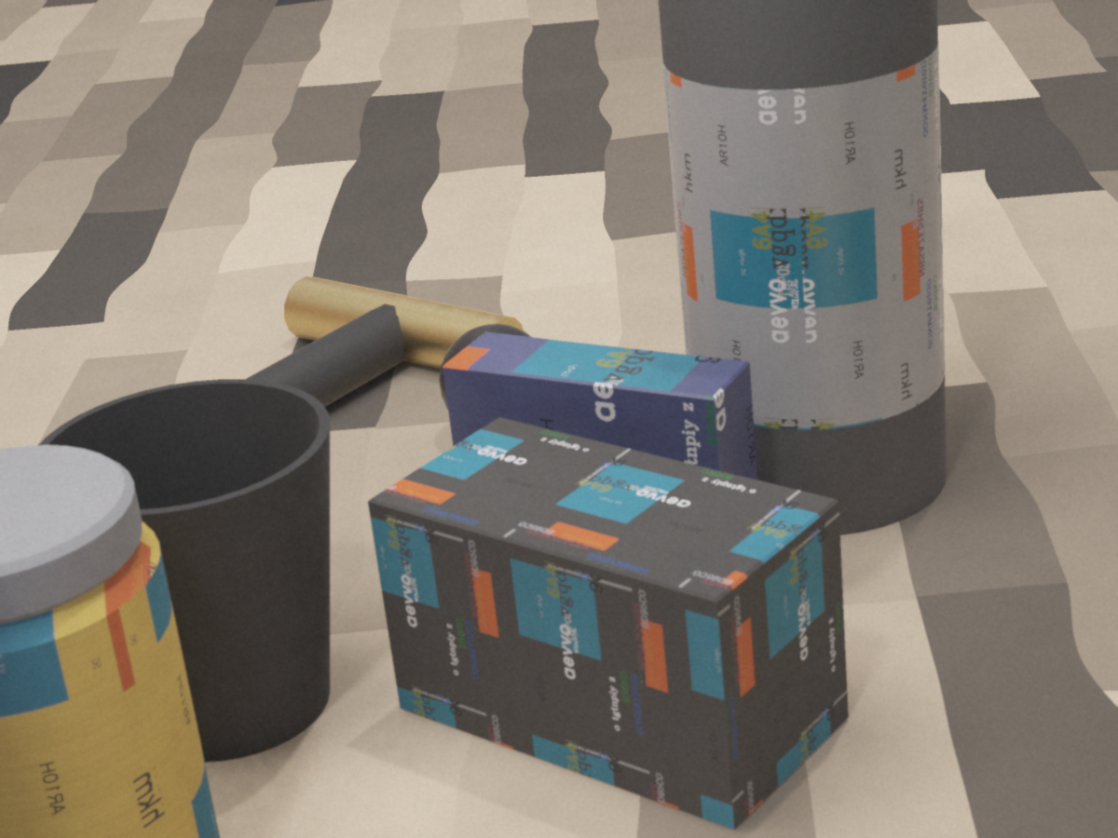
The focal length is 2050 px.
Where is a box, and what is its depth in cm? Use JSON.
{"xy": [617, 614], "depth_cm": 54.2}
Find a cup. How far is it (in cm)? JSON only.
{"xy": [234, 544], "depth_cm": 56.4}
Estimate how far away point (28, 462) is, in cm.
51.4
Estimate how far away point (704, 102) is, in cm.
63.8
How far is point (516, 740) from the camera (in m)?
0.589
